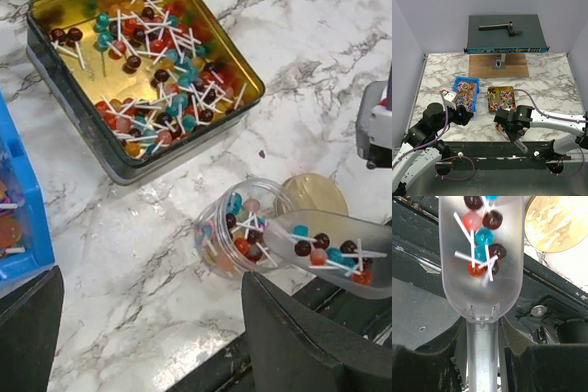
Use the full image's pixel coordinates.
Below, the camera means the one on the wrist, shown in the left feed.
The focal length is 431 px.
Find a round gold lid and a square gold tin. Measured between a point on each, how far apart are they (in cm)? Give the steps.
Round gold lid: pixel (312, 192), depth ≈ 46.0 cm
Square gold tin: pixel (146, 62), depth ≈ 44.5 cm
Difference in the image plane ≈ 22.2 cm
Depth difference = 46.0 - 44.5 = 1.5 cm
Straight-line distance = √(difference in the image plane² + depth difference²) = √(22.2² + 1.5²) = 22.3 cm
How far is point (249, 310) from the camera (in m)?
0.137
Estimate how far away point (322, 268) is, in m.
0.344
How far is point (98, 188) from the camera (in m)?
0.394
